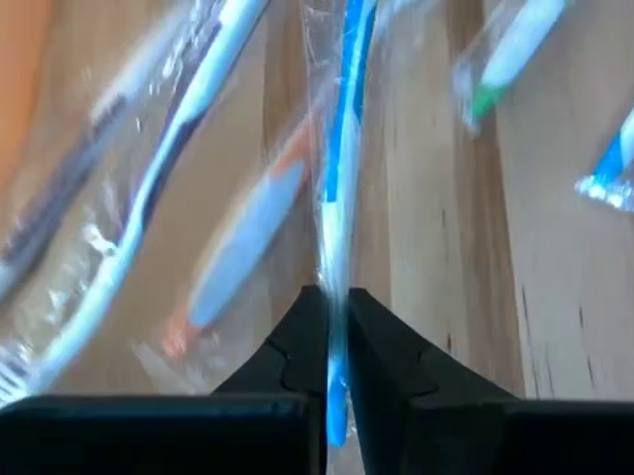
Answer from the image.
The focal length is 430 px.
how far the spot at (140, 388) from the spot at (374, 214)
In mm, please. Format: JSON
Answer: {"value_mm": 90}
how far the spot at (68, 285) from the spot at (25, 207)
In mm, please. Format: JSON
Answer: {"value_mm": 28}
how far the spot at (274, 75) from the spot at (305, 446)
In mm, please. Format: JSON
Answer: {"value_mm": 139}
What's the camera's distance to the spot at (305, 446)? In mm, please. Format: JSON
Answer: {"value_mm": 35}
If I'm looking through this camera, how far away is the spot at (25, 207)? In mm, please. Format: JSON
Answer: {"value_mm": 124}
Guess how far the spot at (268, 343) is from the lens. In mm, please. Format: JSON
Answer: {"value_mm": 74}
Distance of the spot at (374, 214) from the lens? In mm, please. Format: JSON
Answer: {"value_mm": 145}
Which is the closer of the two, the spot at (140, 388) or the spot at (274, 75)? Format: JSON
Answer: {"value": "spot at (140, 388)"}
